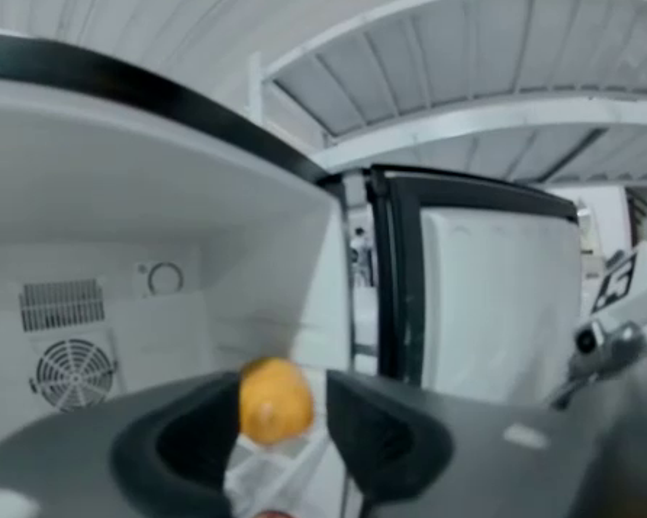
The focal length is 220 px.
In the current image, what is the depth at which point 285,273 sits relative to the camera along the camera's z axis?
20.4cm

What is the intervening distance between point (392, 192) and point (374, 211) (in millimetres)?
20

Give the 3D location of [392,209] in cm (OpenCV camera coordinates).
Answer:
(5.4, -3.8, 16.8)

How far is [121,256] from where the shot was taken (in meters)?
0.175

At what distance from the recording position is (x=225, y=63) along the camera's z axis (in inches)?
52.22

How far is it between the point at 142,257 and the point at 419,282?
282 millimetres

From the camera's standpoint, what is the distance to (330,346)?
187 mm

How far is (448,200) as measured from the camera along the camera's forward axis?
0.184m

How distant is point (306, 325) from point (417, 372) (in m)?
0.103

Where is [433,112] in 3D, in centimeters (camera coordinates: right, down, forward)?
(53.7, -67.9, 90.1)

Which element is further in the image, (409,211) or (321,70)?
(321,70)

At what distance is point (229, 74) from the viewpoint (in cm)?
145.3

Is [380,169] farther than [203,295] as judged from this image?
No

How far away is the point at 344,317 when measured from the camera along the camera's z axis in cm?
18.3

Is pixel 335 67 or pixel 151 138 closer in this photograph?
pixel 151 138

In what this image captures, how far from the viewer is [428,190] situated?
17.7cm

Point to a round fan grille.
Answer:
(77, 372)

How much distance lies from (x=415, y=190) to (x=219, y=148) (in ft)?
0.489
